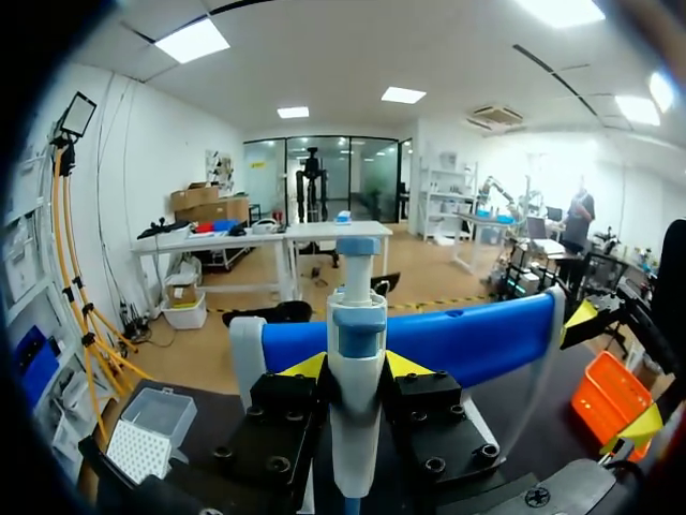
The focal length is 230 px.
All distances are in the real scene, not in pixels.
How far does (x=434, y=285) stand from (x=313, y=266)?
1.586 metres

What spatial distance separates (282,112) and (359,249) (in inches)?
185.10

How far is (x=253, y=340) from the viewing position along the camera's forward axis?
0.393 ft

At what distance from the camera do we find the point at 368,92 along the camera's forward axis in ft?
9.268

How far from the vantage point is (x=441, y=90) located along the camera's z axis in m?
2.353

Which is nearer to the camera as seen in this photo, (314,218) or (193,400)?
(193,400)

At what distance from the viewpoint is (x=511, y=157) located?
4031mm

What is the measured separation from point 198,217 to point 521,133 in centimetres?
553.3

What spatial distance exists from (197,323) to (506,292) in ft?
9.831

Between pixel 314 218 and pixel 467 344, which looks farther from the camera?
pixel 314 218

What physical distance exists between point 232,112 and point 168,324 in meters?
3.759

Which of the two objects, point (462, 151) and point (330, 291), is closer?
point (330, 291)

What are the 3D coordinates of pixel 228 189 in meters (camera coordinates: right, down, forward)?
(-2.670, -1.693, 4.127)

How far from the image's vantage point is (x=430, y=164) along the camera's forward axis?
399.6 centimetres

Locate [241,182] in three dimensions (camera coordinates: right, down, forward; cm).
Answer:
(-278.1, -212.5, 487.4)

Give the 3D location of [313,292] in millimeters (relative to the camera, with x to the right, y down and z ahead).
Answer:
(-427, 252, 2379)

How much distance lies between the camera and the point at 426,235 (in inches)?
169.71

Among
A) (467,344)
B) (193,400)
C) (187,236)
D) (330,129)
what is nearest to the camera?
(467,344)

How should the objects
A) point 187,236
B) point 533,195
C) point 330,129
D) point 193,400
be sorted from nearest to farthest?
point 193,400 → point 187,236 → point 533,195 → point 330,129

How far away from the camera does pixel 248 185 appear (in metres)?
5.106

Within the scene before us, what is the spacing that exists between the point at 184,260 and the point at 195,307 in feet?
3.565

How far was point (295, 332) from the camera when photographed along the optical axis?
0.435ft

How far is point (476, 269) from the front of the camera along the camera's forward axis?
9.710 ft
